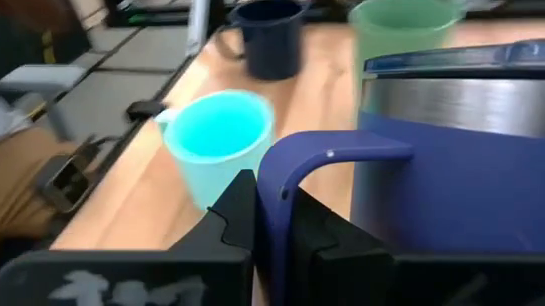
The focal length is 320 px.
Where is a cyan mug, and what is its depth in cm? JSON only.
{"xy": [217, 132], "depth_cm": 31.4}
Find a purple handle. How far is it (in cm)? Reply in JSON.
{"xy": [307, 150], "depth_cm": 7.7}
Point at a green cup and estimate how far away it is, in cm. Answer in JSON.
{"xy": [402, 21], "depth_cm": 31.9}
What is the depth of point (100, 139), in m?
0.387
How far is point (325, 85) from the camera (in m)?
0.429
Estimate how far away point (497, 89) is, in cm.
6.5
